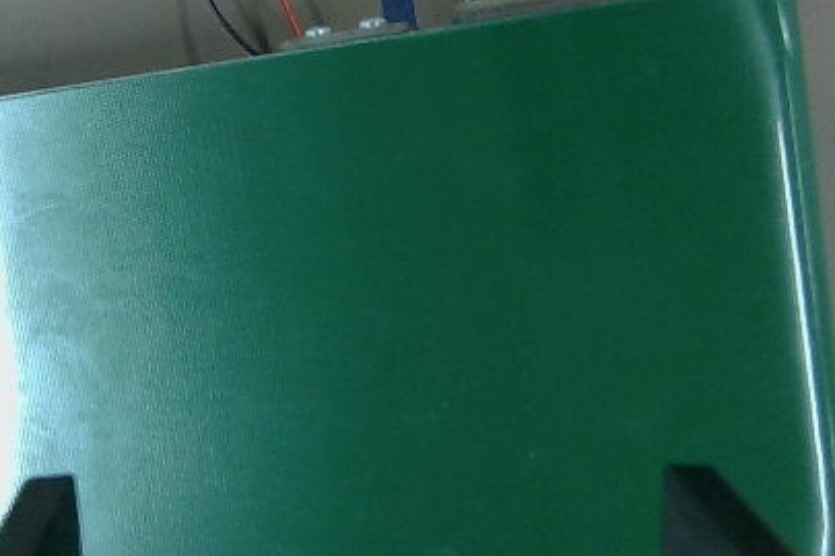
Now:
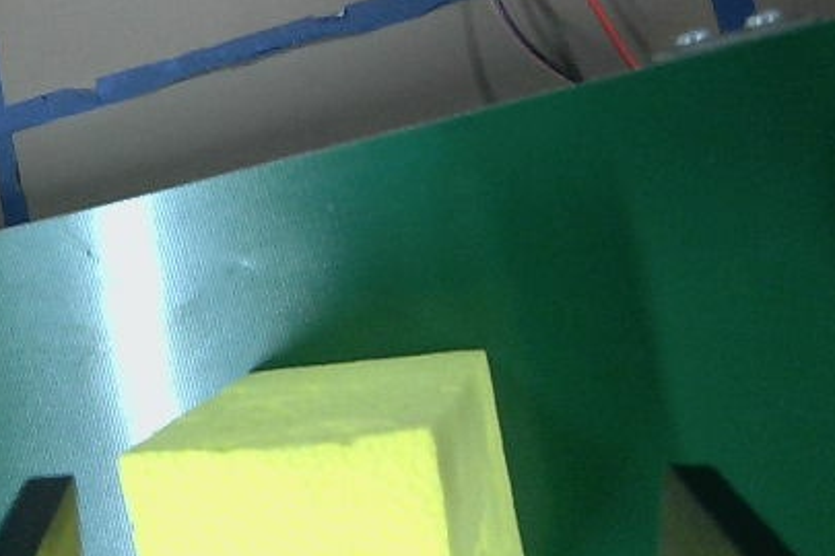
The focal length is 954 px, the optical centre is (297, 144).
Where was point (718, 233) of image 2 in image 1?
[312, 197]
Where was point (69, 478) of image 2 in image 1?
on the gripper
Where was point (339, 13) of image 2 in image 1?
out of view
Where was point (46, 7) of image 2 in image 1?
out of view
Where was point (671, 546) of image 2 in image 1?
on the gripper
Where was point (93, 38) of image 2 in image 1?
out of view
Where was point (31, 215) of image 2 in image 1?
out of view
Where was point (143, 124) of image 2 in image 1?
out of view
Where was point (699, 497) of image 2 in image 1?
on the gripper
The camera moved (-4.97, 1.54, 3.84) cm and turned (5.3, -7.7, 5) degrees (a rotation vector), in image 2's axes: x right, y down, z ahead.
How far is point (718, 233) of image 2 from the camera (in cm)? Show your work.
Same point in image 1: (312, 197)
Lens distortion: small
With the camera's turn undone = (312, 197) rotated by (-5.3, 7.7, -5) degrees = (451, 280)
Parallax in x = 451 - 718 = -267 px
Pixels from centre = 451 - 297 = 154 px
Depth = (focal length · move right - pixels from centre · move ahead) / parallax = (954 · (-4.97) - 154 · 3.84) / (-267) = (-4741.38 - 591.36) / (-267) = -5332.74 / (-267) = 20.0 cm
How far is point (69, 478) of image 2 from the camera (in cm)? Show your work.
Same point in image 1: it moves with the camera, so can't triangulate
Depth by eye ≈ 14.2 cm
